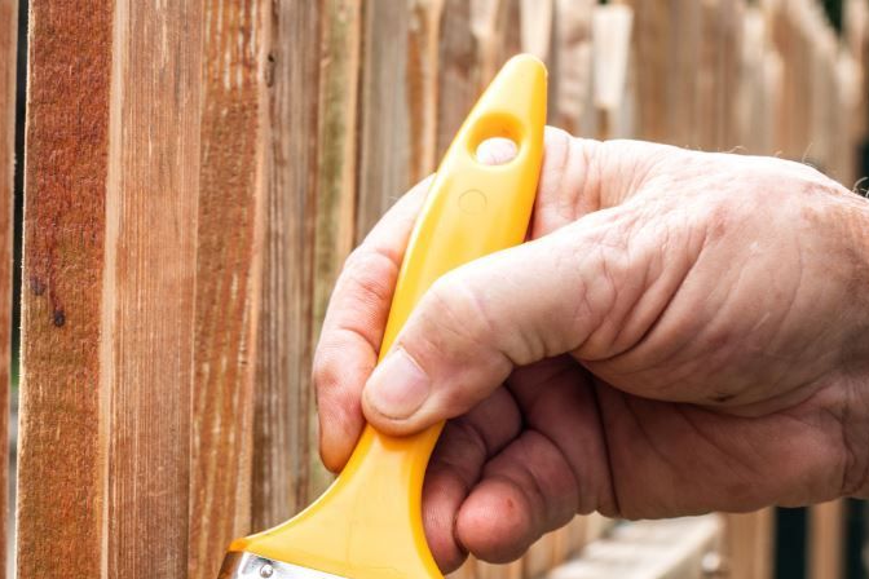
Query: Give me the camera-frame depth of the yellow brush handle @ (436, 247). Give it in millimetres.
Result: 512 mm.
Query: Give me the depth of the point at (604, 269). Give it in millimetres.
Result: 512 mm.
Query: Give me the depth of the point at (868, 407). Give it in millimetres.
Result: 583 mm.
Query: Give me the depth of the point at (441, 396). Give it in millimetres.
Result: 501 mm.
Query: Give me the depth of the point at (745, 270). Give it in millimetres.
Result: 524 mm.
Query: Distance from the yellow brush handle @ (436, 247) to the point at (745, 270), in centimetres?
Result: 7.1 cm.
